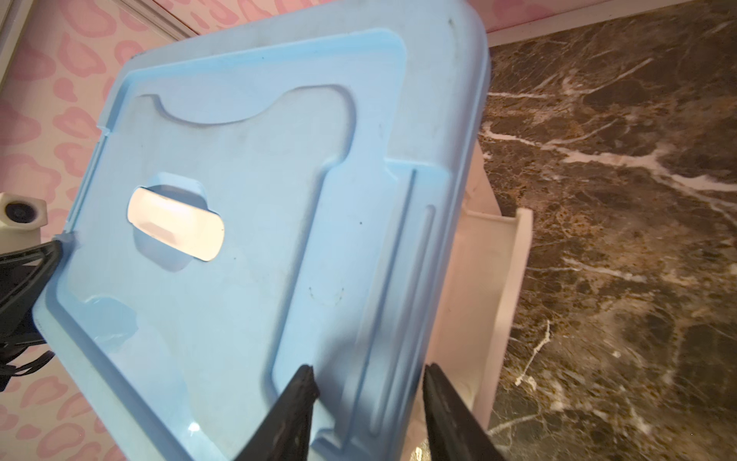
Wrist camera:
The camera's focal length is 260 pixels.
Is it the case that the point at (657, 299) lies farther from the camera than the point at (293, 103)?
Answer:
Yes
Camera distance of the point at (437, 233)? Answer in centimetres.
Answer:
Approximately 8.7 centimeters
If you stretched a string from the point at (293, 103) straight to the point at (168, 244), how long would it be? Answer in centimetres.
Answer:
Approximately 10.9 centimeters
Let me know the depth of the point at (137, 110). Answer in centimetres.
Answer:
Approximately 22.0 centimeters
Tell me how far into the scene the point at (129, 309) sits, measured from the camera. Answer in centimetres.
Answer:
Approximately 16.9 centimeters
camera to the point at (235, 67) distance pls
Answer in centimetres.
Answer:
Approximately 16.0 centimeters
